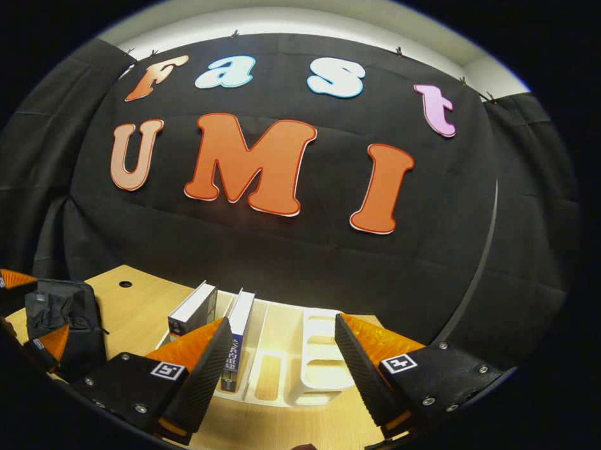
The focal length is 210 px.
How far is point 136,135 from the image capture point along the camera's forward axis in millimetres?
517

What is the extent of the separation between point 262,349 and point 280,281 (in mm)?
266

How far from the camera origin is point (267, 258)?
2.047ft

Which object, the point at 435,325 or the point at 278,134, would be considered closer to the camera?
the point at 278,134

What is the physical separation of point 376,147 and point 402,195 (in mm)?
182

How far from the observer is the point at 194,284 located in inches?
25.95

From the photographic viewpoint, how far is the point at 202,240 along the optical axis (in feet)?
2.013

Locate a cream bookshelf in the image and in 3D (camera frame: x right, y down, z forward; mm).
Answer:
(312, 358), at (29, 258, 283)

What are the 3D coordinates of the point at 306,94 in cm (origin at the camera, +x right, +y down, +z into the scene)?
(3.5, -46.0, 51.8)

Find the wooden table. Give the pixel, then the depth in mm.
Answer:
[134,314], 394 mm

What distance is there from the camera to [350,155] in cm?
54.7

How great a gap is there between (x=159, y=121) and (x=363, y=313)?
1.099 meters

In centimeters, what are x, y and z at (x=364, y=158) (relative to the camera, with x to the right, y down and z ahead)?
(19.1, -21.7, 54.9)

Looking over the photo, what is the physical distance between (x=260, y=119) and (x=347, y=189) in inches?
13.65

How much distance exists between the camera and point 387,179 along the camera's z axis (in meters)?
0.561

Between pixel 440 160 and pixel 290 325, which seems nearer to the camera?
pixel 290 325

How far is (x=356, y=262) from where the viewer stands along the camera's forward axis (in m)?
0.624

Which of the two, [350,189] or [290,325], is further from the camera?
[350,189]

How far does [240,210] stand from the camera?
0.586 m
